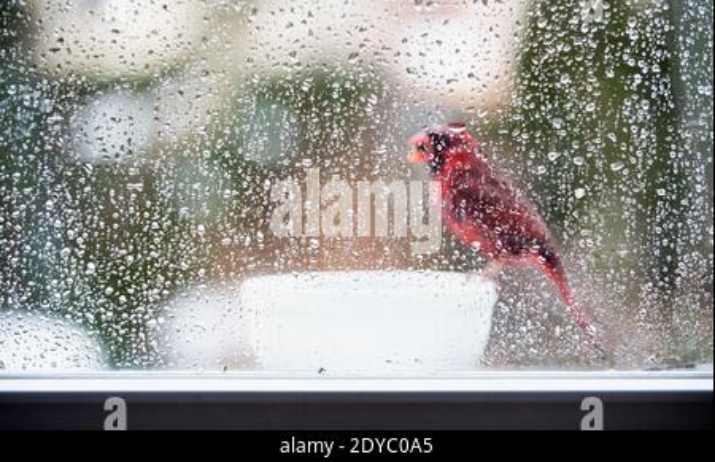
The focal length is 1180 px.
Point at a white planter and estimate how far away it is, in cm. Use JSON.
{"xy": [367, 319], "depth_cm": 90.6}
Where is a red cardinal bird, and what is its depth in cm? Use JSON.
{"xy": [490, 210], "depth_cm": 90.7}
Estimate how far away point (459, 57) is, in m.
0.889
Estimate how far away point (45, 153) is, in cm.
89.2
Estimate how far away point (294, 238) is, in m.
0.893
